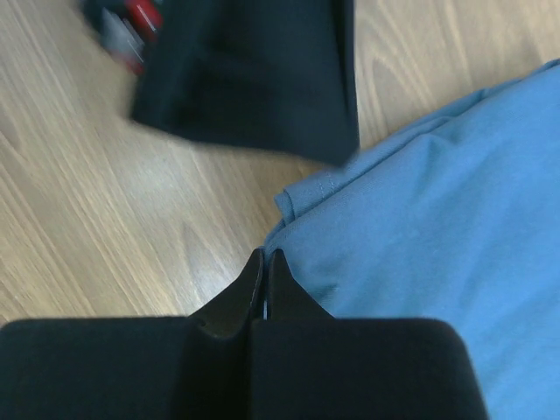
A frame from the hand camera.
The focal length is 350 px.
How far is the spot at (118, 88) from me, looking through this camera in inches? 7.7 inches
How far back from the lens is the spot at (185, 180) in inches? 8.1 inches
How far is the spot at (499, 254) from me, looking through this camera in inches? 7.9 inches
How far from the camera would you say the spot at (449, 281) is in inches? 7.8 inches
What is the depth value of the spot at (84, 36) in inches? 7.4 inches
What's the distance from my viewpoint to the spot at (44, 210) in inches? 8.1 inches
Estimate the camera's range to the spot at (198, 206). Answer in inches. 8.2 inches
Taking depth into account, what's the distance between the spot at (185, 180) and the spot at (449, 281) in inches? 6.4 inches
